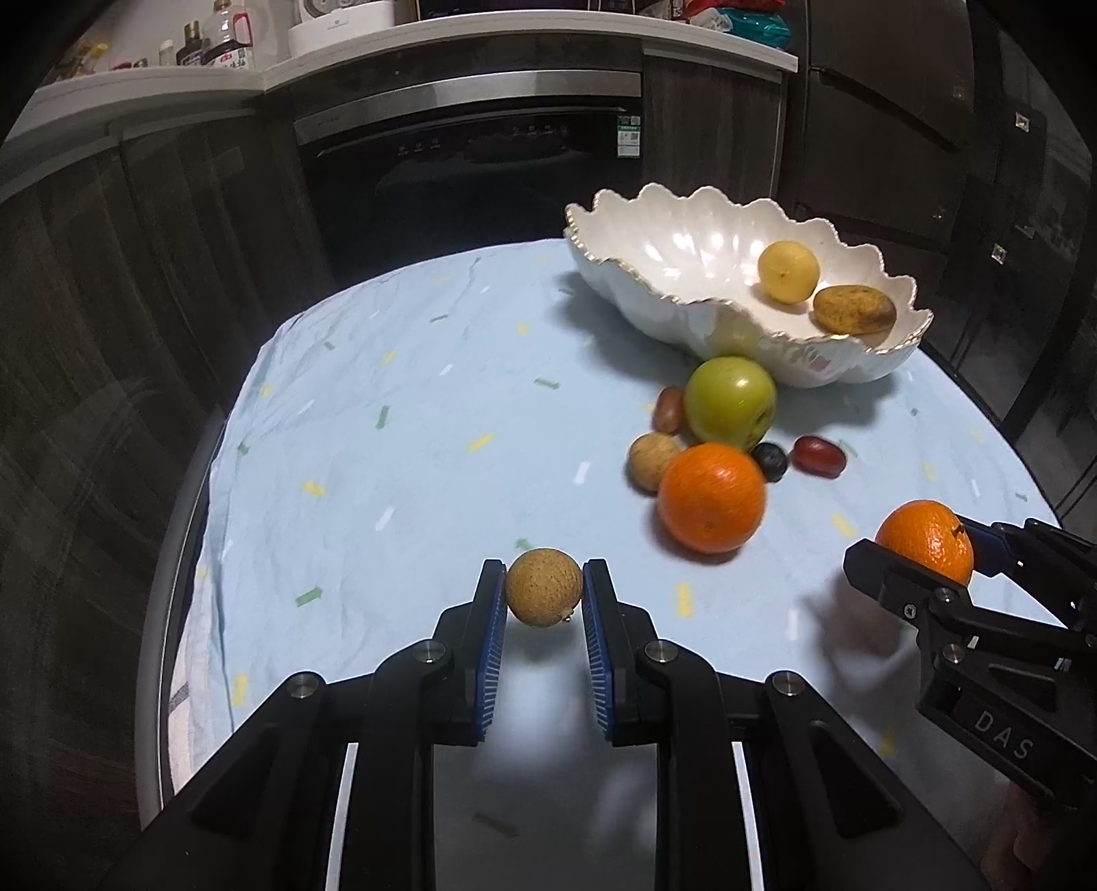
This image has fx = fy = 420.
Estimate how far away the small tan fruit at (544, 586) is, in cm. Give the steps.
True size ~ 2.1 cm
Endpoints: (544, 548), (544, 627)
Apparent size = 627 - 548 = 79 px
Depth = focal length * true size / apparent size = 420 * 2.1 / 79 = 11.2 cm
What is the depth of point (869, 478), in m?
0.187
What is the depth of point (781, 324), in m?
0.275
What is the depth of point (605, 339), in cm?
27.6
